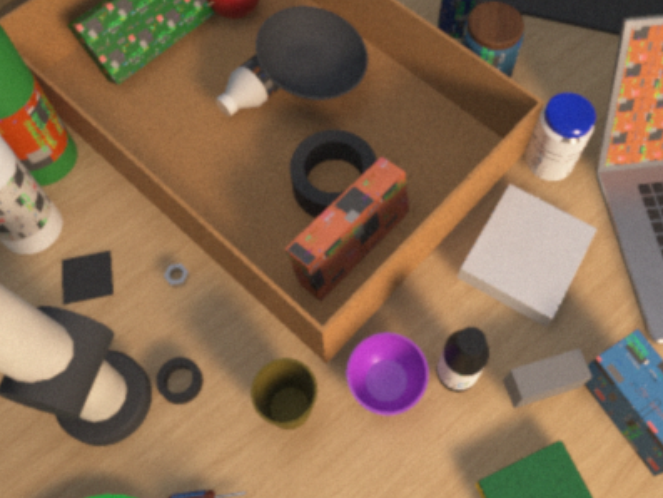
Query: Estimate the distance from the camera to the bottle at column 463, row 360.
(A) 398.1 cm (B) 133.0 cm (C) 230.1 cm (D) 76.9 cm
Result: D
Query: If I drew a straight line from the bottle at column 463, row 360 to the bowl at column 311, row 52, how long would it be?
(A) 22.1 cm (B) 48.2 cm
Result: B
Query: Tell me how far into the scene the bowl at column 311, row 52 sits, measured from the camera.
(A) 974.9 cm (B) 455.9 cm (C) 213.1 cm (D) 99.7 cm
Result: D
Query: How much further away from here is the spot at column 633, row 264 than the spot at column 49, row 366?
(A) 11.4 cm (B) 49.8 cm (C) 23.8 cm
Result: C
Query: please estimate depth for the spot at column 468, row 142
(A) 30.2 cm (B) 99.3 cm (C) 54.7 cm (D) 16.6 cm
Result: B
